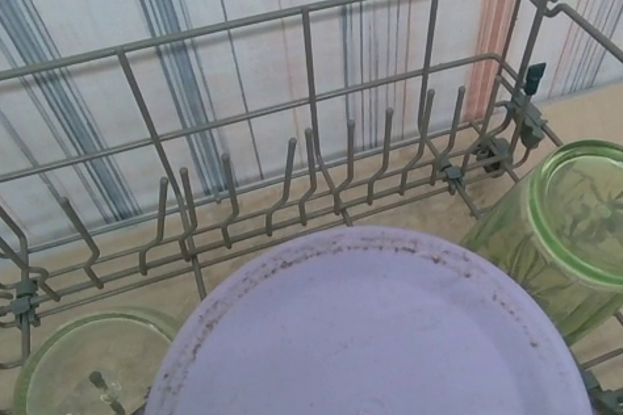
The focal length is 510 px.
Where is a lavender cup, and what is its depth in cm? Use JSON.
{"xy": [366, 402], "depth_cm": 6.9}
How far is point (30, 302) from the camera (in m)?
0.326
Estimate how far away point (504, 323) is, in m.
0.075
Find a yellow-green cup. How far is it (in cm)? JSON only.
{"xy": [594, 231], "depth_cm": 18.6}
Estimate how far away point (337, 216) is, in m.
0.411
